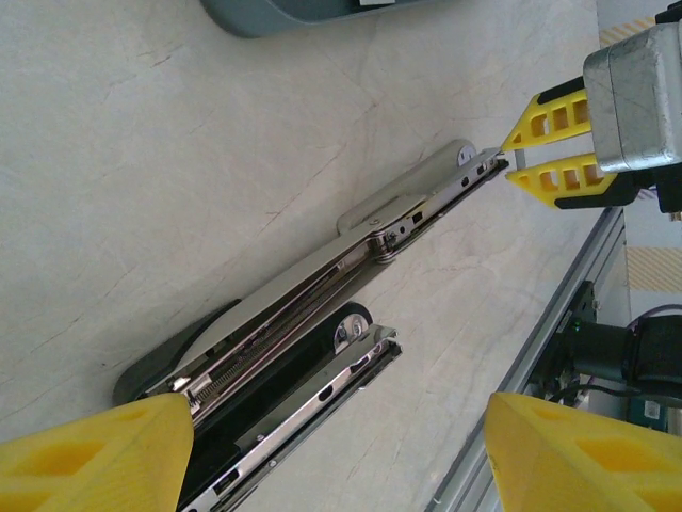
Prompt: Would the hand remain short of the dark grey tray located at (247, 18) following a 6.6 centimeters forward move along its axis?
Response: Yes

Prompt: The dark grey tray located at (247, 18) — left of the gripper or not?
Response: Yes

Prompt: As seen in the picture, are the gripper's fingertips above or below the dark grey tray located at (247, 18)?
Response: Below

